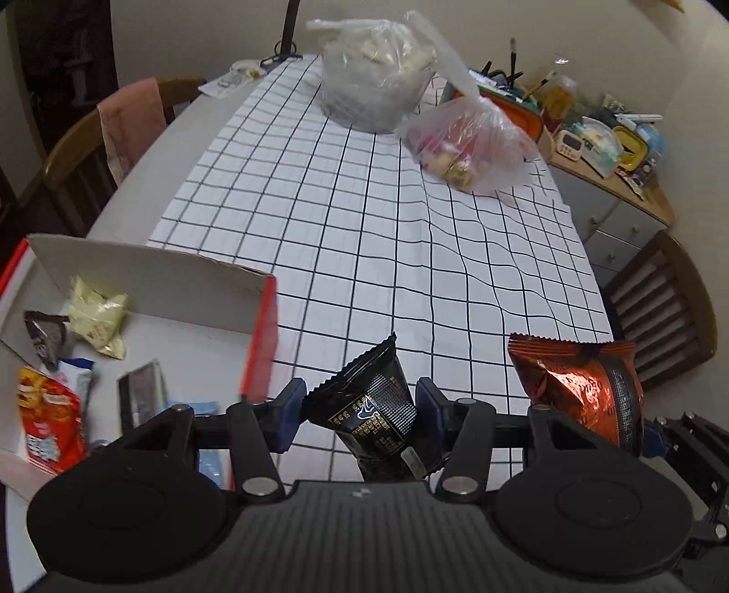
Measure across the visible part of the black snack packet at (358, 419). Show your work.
True size ~ 3.7 cm
Endpoints: (327, 428), (414, 404)
Size in the image = sqrt((414 - 327)**2 + (428 - 404)**2) = 90 px
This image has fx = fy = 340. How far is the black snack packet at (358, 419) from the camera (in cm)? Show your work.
Distance from the camera = focal length * true size / size in the image = 340 * 3.7 / 90 = 14.0 cm
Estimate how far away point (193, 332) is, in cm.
31.3
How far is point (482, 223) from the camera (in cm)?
49.4
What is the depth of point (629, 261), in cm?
88.5
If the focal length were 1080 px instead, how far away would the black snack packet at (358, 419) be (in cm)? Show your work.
Distance from the camera = focal length * true size / size in the image = 1080 * 3.7 / 90 = 44.4 cm
